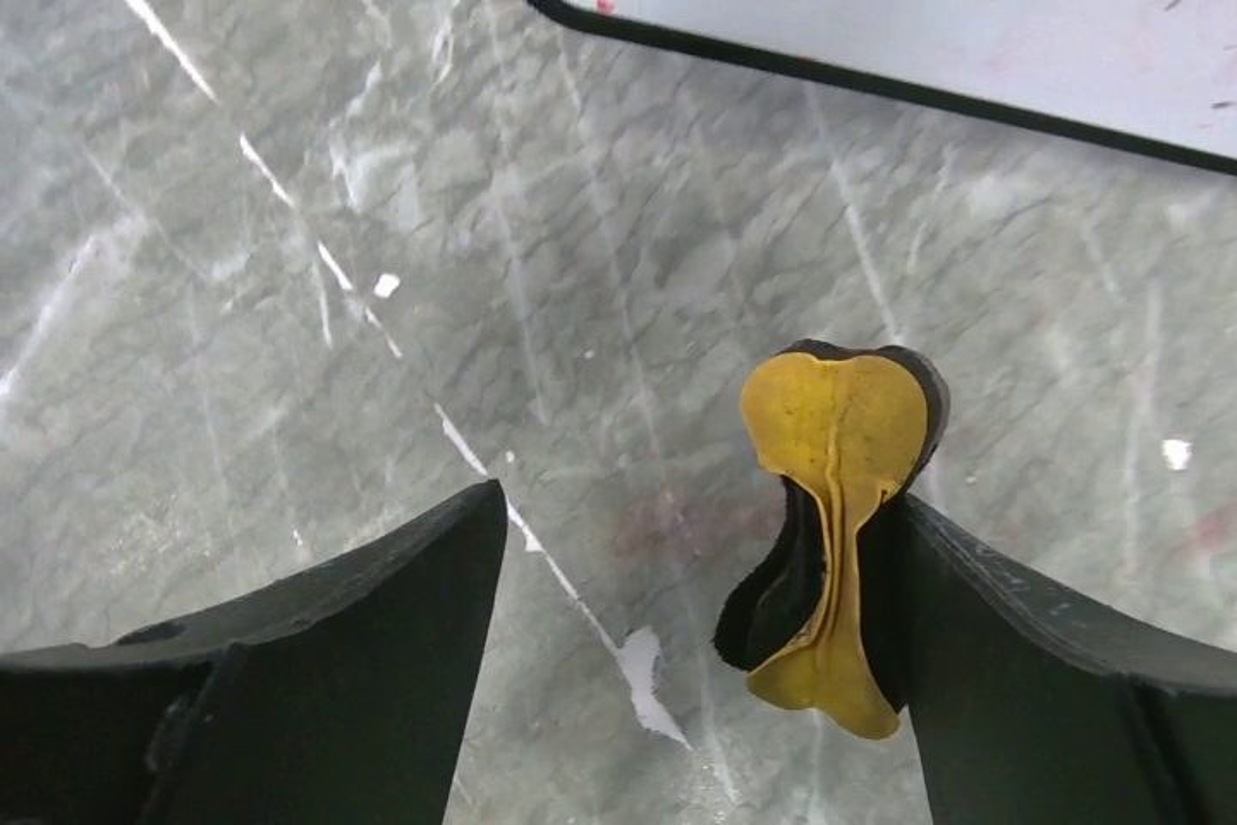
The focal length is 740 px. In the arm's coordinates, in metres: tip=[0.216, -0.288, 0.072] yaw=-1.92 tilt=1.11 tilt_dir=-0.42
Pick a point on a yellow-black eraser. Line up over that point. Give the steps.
Yellow-black eraser: pixel (837, 447)
Spot straight below the gripper: (675, 525)
Error right in the picture ≈ 0.022 m
Error up in the picture ≈ 0.008 m
Picture right, in the arm's axes = (cos(yaw), sin(yaw)) = (cos(-1.92), sin(-1.92)) = (-0.342, -0.940)
Picture up, in the arm's axes = (-sin(yaw), cos(yaw)) = (0.940, -0.342)
Move = error right × picture right + error up × picture up = 0.022 × (-0.342, -0.940) + 0.008 × (0.940, -0.342) = (0.000, -0.023) m
Target = tip + move = (0.216, -0.288) + (0.000, -0.023) = (0.216, -0.311) m
Distance to move = √(0.000² + (-0.023)²) = 0.023 m
Lined up already (within 0.02 m)? 0.023 ≥ 0.02, so no
